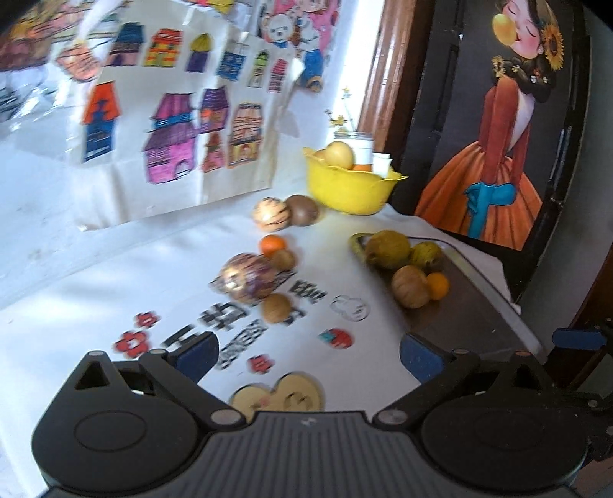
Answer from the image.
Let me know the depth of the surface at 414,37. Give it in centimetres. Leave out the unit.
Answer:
58.4
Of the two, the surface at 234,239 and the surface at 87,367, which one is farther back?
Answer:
surface at 234,239
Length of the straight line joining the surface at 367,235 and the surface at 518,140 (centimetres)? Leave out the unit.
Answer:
84.3
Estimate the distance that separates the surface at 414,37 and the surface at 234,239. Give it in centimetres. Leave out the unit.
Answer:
78.0
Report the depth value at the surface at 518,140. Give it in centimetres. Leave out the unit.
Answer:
75.1
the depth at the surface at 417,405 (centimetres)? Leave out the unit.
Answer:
6.3
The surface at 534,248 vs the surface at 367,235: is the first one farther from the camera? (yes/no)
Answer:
Yes.
